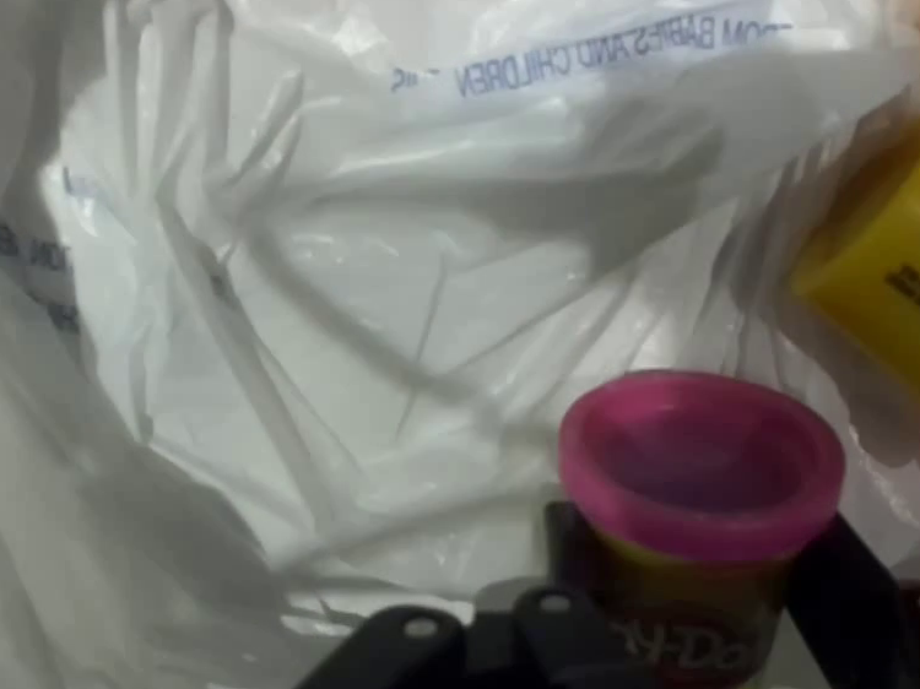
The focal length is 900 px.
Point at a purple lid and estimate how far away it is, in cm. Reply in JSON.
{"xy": [698, 459], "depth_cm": 17.1}
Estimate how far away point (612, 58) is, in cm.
15.4
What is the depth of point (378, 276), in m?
0.173
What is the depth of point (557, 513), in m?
0.160
